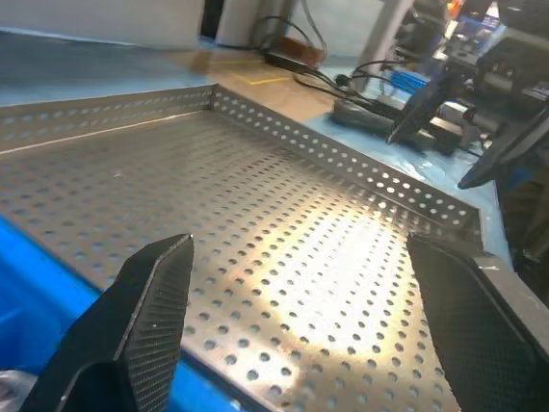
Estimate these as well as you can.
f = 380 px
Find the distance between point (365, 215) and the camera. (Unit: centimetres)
43
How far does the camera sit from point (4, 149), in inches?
12
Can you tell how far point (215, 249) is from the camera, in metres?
0.29
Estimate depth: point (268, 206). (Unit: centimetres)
37
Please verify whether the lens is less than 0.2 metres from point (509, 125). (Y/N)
N
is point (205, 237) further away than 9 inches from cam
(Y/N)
Y
